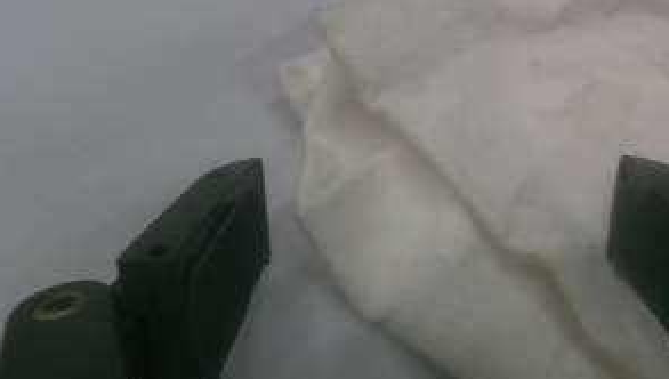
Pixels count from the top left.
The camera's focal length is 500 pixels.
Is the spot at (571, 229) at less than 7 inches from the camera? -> Yes
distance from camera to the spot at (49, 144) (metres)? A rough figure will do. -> About 0.12 metres
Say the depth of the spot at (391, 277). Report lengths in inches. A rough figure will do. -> About 4 inches
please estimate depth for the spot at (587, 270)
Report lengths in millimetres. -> About 85 millimetres
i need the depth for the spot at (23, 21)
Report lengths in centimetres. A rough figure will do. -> About 14 centimetres
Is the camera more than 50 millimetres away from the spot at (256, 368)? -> Yes
